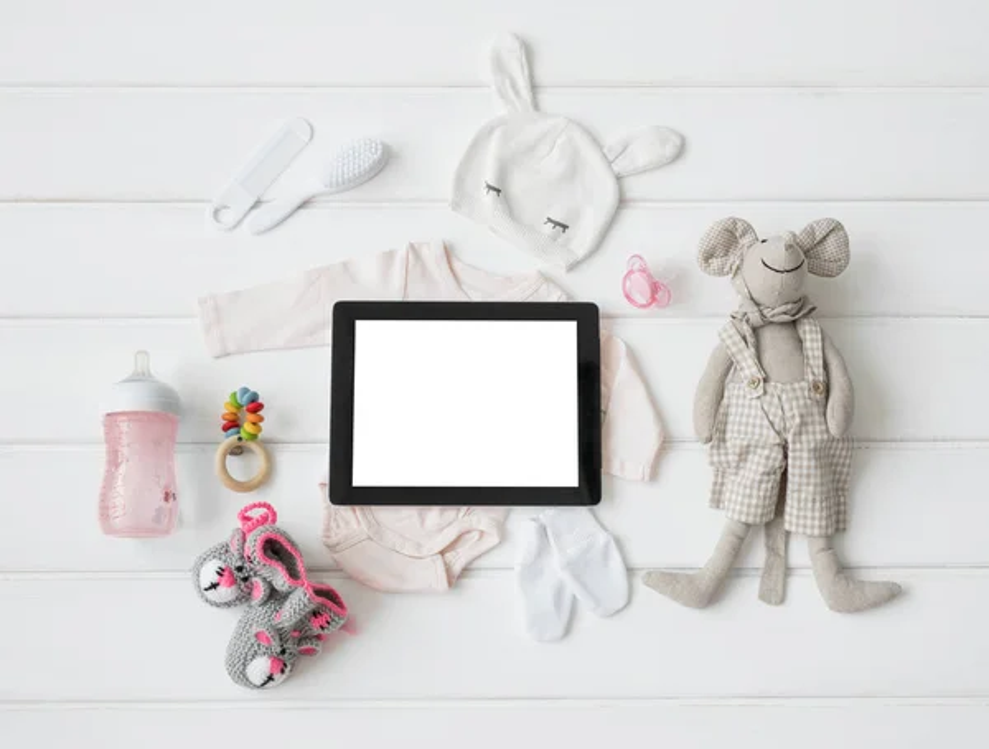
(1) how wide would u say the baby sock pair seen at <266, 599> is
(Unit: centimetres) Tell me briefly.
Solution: Maybe 11 cm.
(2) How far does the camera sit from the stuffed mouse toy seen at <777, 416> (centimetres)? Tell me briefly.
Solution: Close to 135 cm.
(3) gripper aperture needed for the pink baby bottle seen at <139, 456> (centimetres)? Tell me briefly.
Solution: roughly 6 cm
